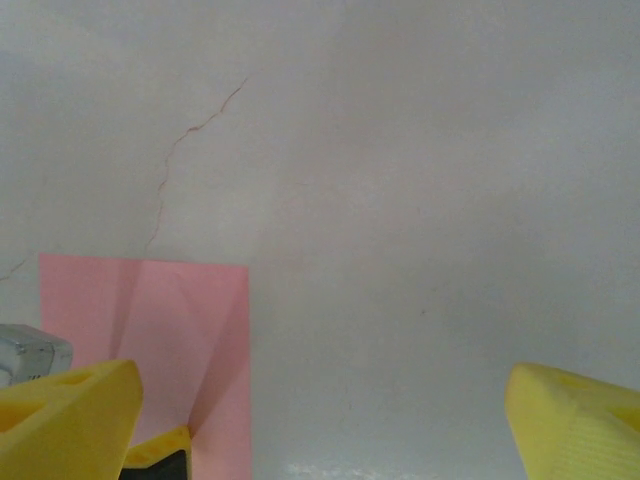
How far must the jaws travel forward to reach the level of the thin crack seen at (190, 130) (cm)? 16.8 cm more.
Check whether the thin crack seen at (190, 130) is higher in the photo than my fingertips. Yes.
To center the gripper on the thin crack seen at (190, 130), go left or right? Confirmed: left.
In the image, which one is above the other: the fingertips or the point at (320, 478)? The fingertips appear above the point at (320, 478) in the image.
